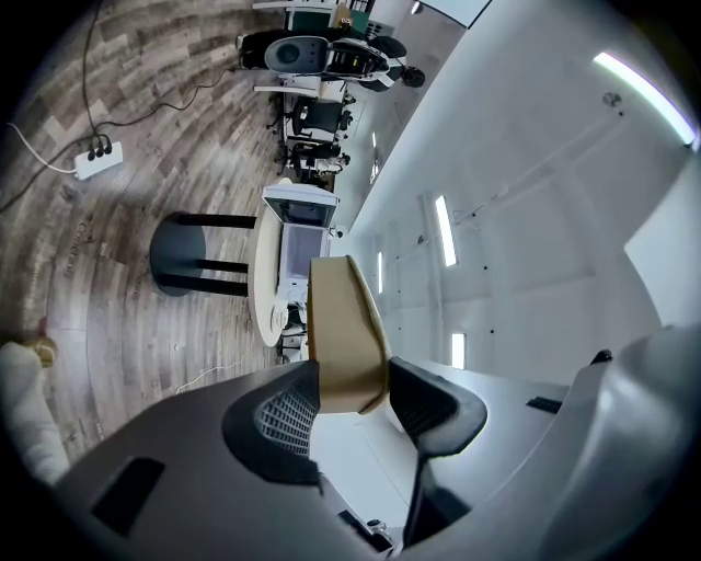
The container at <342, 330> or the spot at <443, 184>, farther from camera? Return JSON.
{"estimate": "spot at <443, 184>"}

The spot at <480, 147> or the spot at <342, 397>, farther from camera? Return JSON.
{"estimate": "spot at <480, 147>"}

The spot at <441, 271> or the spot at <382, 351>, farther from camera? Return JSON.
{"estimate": "spot at <441, 271>"}

